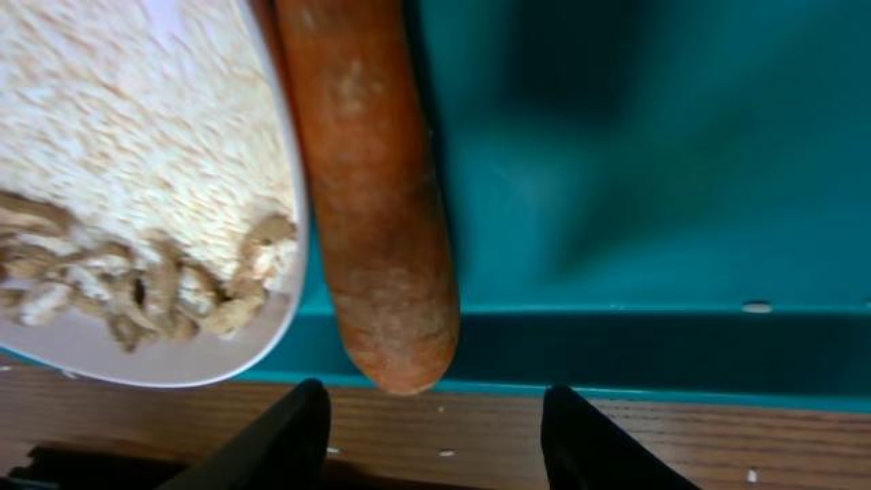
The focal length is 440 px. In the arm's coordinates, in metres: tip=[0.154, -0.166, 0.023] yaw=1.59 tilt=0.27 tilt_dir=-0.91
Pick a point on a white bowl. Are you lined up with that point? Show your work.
White bowl: pixel (71, 345)
Spot straight below the gripper: (440, 375)
Gap right in the picture ≈ -0.132 m
Gap up in the picture ≈ -0.033 m (measured parallel to the ground, though from here the point appears above the landing spot)
Picture right, in the arm's axes = (cos(yaw), sin(yaw)) = (cos(1.59), sin(1.59)) = (-0.019, 1.000)
Picture up, in the arm's axes = (-sin(yaw), cos(yaw)) = (-1.000, -0.019)
Move = gap right × picture right + gap up × picture up = -0.132 × (-0.019, 1.000) + (-0.033) × (-1.000, -0.019) = (0.036, -0.131) m
Goal = tip + move = (0.154, -0.166) + (0.036, -0.131) = (0.190, -0.297) m
Length of the move = √(0.036² + (-0.131)²) = 0.136 m
Lined up (within 0.02 m)? 0.136 ≥ 0.02, so no
